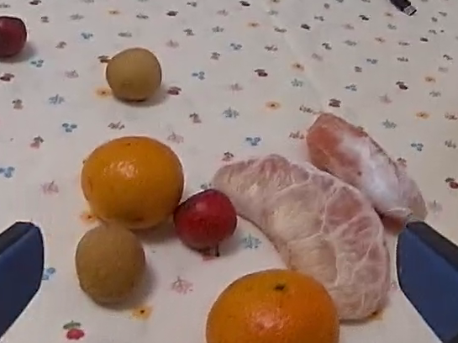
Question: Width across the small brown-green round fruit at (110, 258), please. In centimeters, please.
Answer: Somewhere near 2.5cm.

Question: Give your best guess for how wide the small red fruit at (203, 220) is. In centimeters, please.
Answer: I'd say 2.2cm.

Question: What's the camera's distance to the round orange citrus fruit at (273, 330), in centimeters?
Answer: Estimated at 17.8cm.

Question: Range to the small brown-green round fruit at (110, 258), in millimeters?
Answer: I'd estimate 203mm.

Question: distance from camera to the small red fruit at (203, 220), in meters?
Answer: Around 0.229m.

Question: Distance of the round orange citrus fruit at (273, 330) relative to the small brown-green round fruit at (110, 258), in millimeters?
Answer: Just about 61mm.

